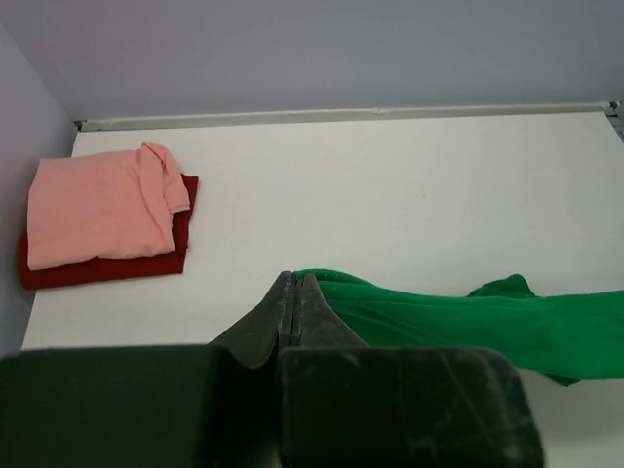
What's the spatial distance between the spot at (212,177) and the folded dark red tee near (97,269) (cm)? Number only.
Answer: 24.3
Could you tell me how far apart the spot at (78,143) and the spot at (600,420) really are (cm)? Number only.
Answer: 96.9
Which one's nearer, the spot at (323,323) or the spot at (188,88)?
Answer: spot at (323,323)
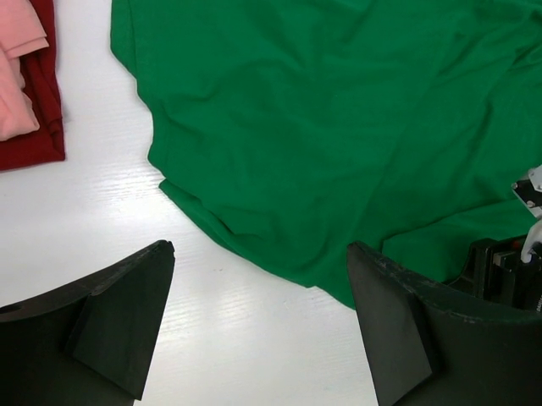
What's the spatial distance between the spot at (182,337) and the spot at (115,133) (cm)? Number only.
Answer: 23.4
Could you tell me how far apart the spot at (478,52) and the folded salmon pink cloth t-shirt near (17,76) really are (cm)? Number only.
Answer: 49.3
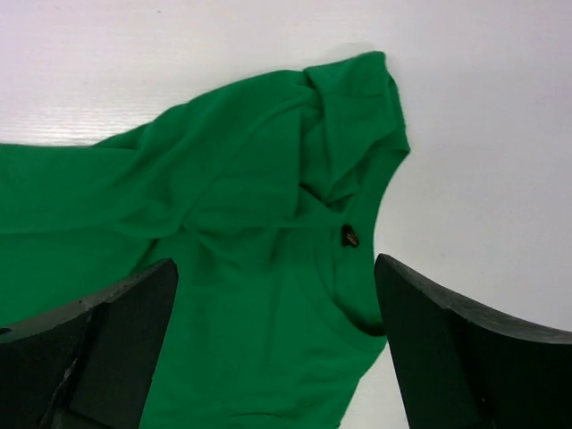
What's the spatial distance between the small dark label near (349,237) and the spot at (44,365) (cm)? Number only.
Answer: 24.0
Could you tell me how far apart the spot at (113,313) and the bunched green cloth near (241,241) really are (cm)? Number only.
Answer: 19.0
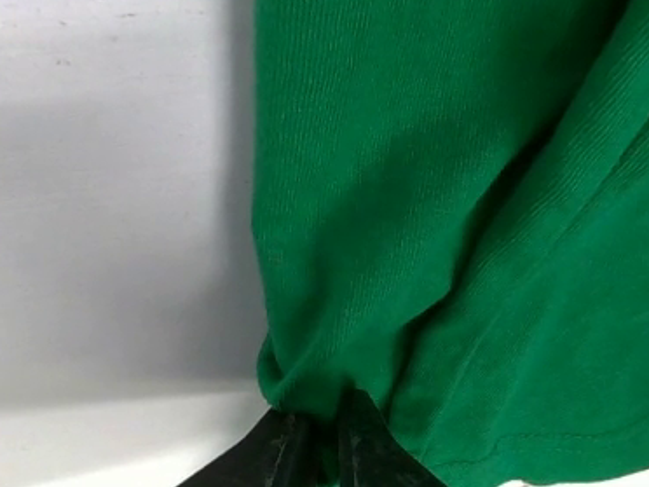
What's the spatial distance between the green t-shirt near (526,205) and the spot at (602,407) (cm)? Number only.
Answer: 7.9
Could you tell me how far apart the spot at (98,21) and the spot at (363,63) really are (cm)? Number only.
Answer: 3.3
